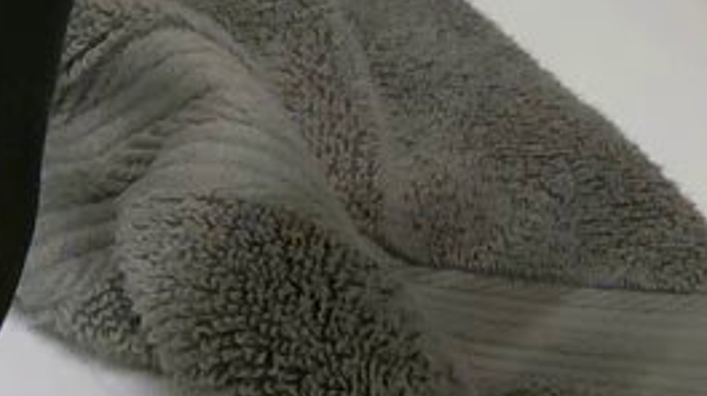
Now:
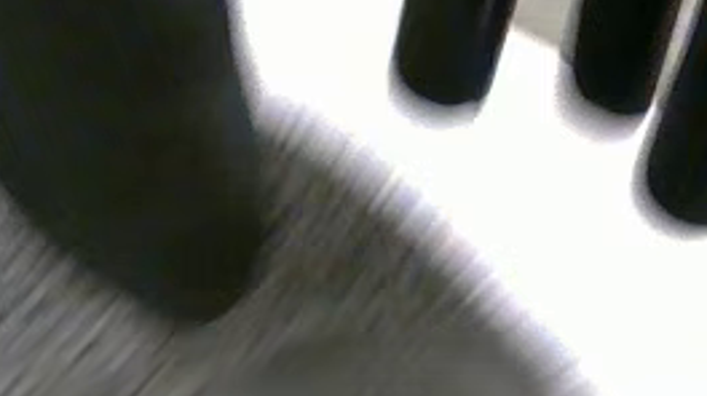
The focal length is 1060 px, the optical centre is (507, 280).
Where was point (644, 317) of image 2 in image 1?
out of view
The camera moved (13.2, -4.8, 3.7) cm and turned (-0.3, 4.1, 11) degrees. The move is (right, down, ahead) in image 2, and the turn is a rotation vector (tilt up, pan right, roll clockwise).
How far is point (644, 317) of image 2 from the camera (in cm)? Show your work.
Match in image 1: out of view, so can't triangulate
Depth by eye ≈ 39.0 cm
